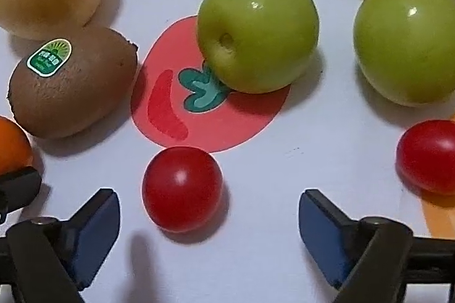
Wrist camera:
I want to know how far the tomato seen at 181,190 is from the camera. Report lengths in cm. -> 16.7 cm from the camera.
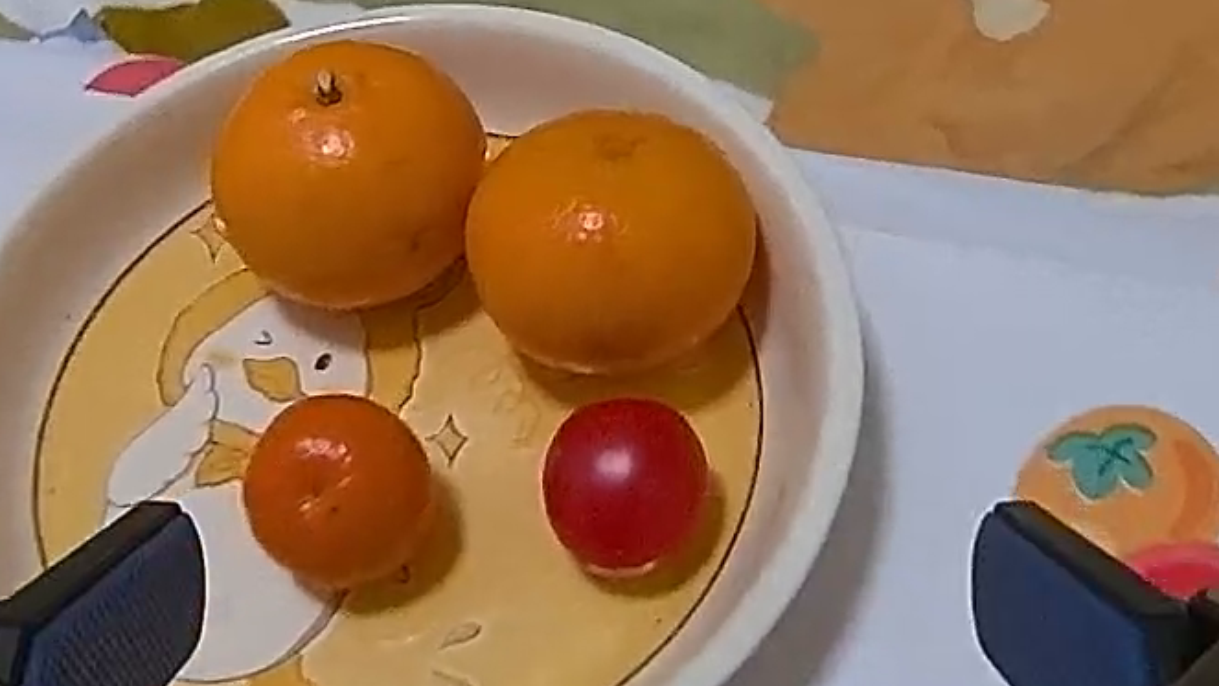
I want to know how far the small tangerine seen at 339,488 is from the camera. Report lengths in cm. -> 24.8 cm from the camera.
